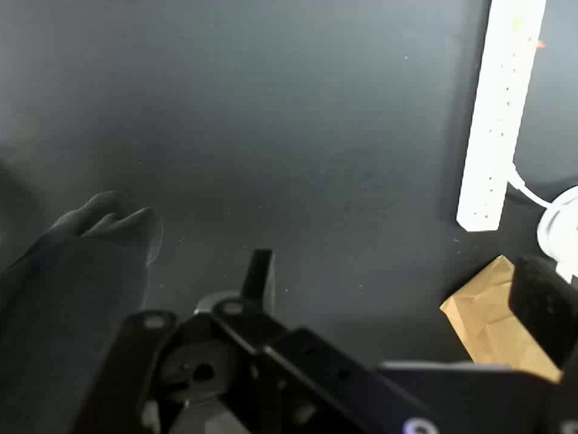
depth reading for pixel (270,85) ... 57.0 cm
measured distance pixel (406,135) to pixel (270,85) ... 20.0 cm
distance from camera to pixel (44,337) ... 28.8 cm
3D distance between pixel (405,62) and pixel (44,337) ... 49.9 cm
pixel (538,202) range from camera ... 63.0 cm
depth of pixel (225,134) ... 59.5 cm
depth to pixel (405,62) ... 56.8 cm
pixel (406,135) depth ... 61.2 cm
